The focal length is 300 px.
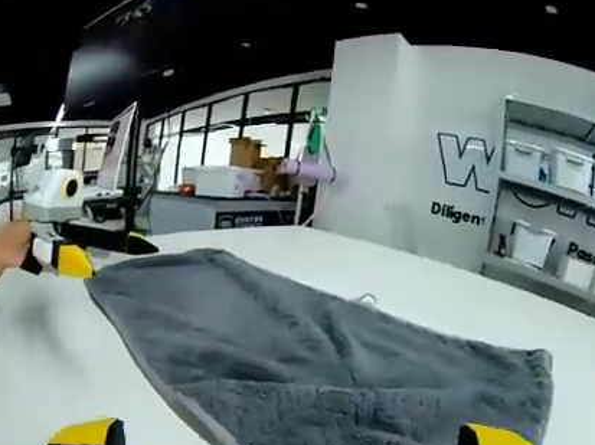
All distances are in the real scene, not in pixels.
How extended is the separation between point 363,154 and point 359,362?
8.509 ft

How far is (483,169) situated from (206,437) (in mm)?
2478

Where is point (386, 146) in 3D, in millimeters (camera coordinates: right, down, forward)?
(778, -697, 2551)

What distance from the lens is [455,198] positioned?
217.8 cm

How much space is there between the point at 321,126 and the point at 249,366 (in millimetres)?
2984

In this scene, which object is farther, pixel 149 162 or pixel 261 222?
pixel 149 162

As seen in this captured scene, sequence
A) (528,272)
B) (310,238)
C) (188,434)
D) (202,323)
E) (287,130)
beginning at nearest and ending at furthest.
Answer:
1. (188,434)
2. (202,323)
3. (310,238)
4. (528,272)
5. (287,130)

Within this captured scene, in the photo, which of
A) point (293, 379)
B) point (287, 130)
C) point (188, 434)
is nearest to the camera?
point (188, 434)

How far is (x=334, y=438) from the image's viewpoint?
17.3cm

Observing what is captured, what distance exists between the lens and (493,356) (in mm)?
292

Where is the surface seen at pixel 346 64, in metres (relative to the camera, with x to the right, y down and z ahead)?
(0.485, -1.632, 2.752)

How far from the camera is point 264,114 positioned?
3.868m

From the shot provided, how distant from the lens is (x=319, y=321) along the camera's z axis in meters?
0.366

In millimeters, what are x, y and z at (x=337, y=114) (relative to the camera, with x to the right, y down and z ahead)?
(391, -1081, 2852)

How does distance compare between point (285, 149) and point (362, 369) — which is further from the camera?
point (285, 149)

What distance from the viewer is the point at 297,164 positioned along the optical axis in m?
2.551

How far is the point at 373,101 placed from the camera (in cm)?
261.0

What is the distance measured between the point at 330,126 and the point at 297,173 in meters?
0.720

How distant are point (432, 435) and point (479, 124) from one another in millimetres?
2517

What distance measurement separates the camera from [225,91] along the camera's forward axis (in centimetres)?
422.3

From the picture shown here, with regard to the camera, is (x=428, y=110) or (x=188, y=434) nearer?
(x=188, y=434)

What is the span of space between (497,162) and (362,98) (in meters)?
1.344

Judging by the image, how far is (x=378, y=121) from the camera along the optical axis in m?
2.596
